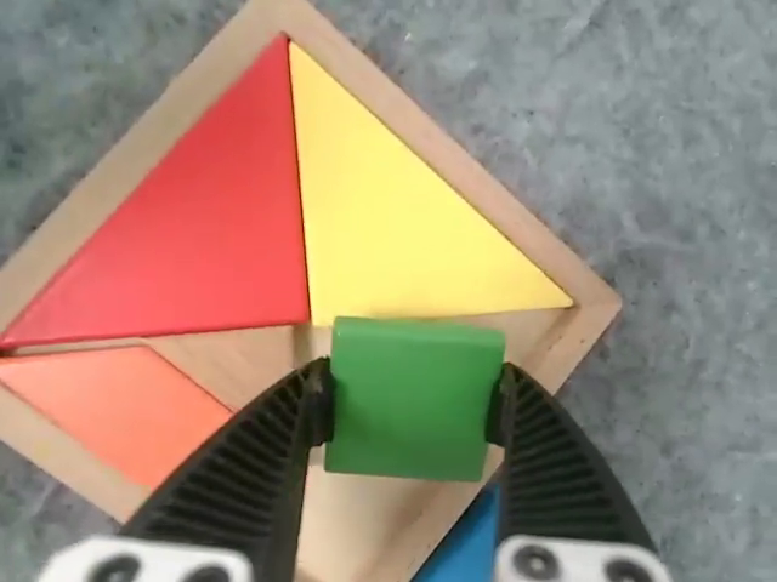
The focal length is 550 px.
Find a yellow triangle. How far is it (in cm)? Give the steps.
Position in the image: (397, 247)
Edge pixels: (311, 302), (433, 171)
Size in pixels = sqrt((433 - 311)**2 + (302 - 171)**2) = 179 px
Actual size ~ 4.5 cm
Distance = focal length * actual size / size in pixels = 550 * 4.5 / 179 = 13.8 cm
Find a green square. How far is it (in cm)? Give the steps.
Position in the image: (414, 381)
Edge pixels: (409, 476), (420, 322)
Size in pixels = sqrt((420 - 409)**2 + (476 - 322)**2) = 154 px
Actual size ~ 3.5 cm
Distance = focal length * actual size / size in pixels = 550 * 3.5 / 154 = 12.5 cm
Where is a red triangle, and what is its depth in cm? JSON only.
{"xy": [200, 254], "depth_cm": 13.0}
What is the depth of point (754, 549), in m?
0.167
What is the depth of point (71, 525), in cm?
13.0
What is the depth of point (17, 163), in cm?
12.7
